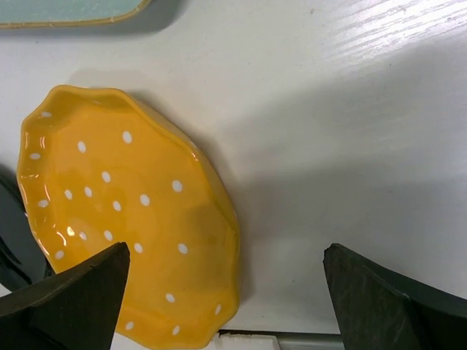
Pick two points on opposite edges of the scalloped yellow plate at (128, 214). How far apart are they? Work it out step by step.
Actual span ≈ 18.3 cm
Opposite edges: (29, 114), (234, 314)
Span in pixels = sqrt((234 - 29)^2 + (314 - 114)^2) = 286 px
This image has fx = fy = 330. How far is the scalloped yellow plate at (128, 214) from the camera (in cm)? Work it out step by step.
Distance = focal length * actual span / span in pixels = 330 * 18.3 / 286 = 21.1 cm
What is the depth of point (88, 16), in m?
0.160
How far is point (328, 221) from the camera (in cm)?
16.5
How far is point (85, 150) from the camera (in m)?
0.218
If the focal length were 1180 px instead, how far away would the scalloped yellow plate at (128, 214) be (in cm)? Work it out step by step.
Distance = focal length * actual span / span in pixels = 1180 * 18.3 / 286 = 75.5 cm
